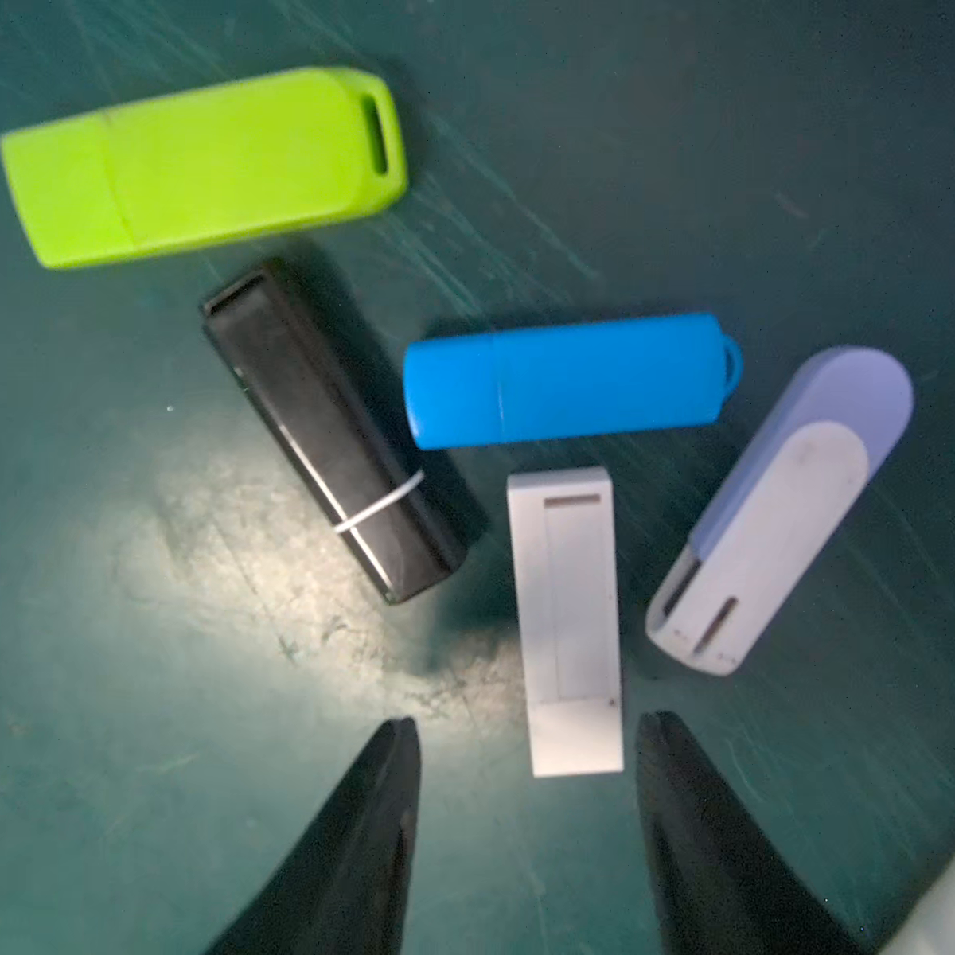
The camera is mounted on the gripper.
How far is the white usb flash drive at x=555, y=502 from my fingertips? I need it in millimeters. Answer: The white usb flash drive at x=555, y=502 is 45 millimeters away.
